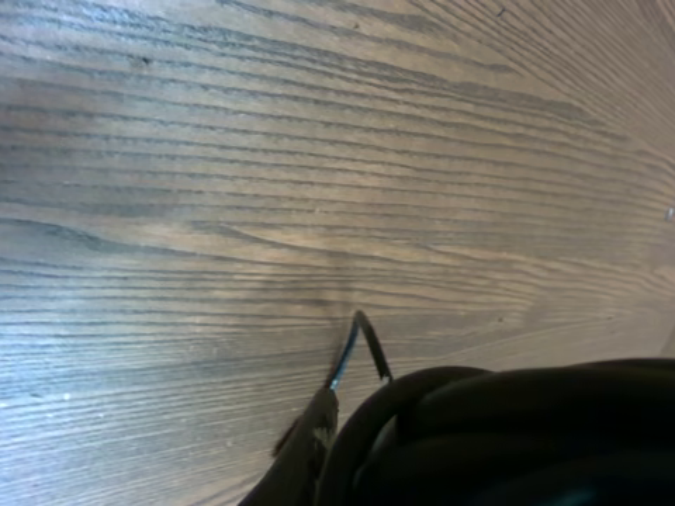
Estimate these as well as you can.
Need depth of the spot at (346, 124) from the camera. approx. 225 millimeters
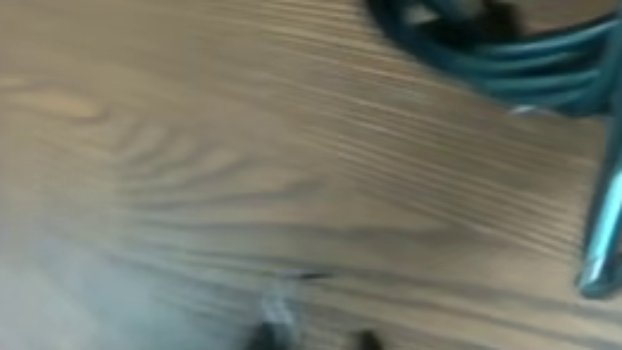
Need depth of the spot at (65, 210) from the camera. approx. 493 millimeters
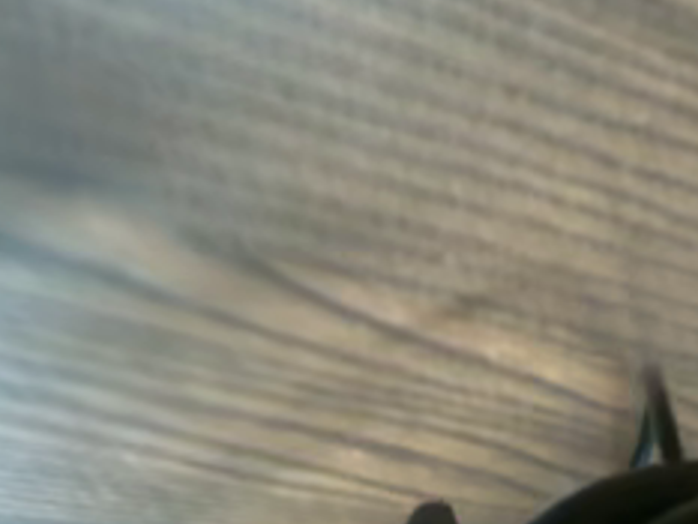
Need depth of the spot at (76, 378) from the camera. approx. 213 millimeters
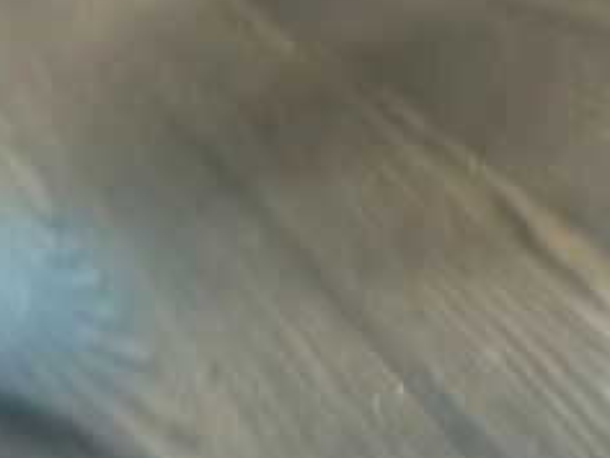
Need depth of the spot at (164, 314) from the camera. approx. 401 millimeters
